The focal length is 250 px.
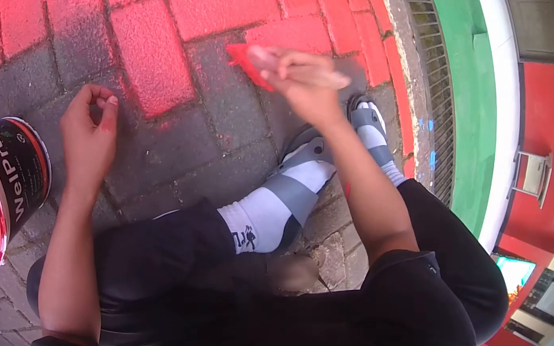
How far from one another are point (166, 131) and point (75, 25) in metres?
0.25

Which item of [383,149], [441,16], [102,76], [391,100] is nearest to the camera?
[102,76]

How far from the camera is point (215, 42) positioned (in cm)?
36.9

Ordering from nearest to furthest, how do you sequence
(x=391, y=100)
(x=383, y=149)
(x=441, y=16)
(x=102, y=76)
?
1. (x=102, y=76)
2. (x=383, y=149)
3. (x=391, y=100)
4. (x=441, y=16)

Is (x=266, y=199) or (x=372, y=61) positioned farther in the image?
(x=372, y=61)

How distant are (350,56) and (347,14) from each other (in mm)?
111

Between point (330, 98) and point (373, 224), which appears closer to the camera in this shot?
point (330, 98)

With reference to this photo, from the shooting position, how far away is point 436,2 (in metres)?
0.71

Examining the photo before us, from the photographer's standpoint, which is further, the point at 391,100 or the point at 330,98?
the point at 391,100

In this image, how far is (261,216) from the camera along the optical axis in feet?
1.30

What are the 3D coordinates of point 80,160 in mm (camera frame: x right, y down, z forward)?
(-217, -7, 211)

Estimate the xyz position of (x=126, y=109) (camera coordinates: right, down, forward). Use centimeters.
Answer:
(-23.4, -9.5, 32.4)

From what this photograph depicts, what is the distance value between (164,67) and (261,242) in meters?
0.34

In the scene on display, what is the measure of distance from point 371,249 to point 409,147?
49.7 cm

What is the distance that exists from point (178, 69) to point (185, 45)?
0.05 m

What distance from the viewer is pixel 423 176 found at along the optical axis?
855 millimetres

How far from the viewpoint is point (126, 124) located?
0.33 metres

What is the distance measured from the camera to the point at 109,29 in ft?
0.89

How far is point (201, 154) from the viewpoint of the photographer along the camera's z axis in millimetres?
407

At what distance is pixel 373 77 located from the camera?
1.897ft

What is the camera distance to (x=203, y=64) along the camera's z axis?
37.0 centimetres

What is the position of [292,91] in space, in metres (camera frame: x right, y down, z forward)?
(0.022, -0.106, 0.311)

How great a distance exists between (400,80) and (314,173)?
472 mm
